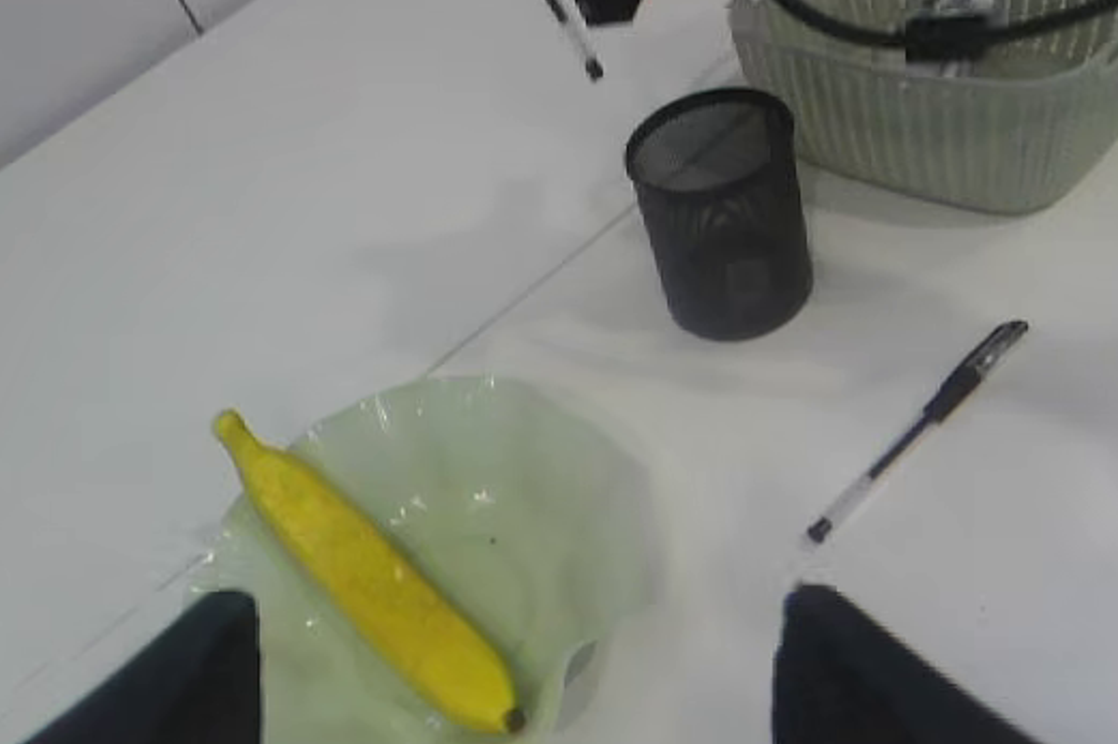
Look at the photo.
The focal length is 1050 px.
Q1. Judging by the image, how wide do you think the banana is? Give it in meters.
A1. Looks like 0.037 meters.

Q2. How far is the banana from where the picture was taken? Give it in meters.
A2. About 0.475 meters from the camera.

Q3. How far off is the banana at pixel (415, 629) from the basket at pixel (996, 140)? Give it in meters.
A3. Just about 0.372 meters.

